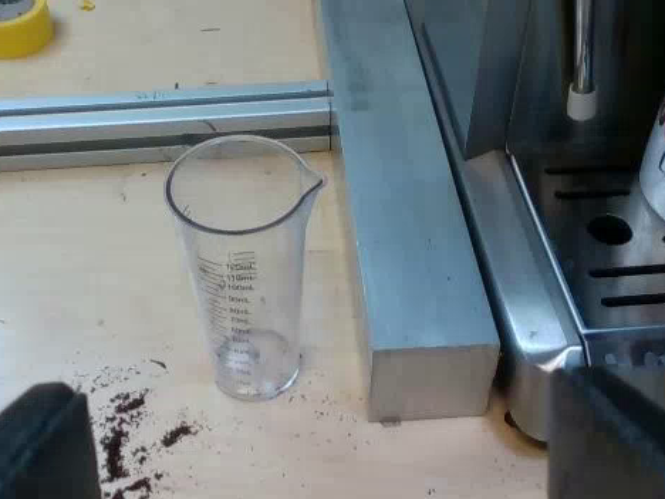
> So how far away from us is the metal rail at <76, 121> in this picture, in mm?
474 mm
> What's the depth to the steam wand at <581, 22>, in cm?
36.3 cm
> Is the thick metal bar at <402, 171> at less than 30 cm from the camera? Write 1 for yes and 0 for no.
0
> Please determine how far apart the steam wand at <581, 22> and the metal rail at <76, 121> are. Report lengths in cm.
27.0 cm
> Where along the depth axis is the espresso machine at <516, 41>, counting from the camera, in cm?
37.6 cm
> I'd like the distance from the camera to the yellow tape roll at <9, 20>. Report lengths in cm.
54.8 cm
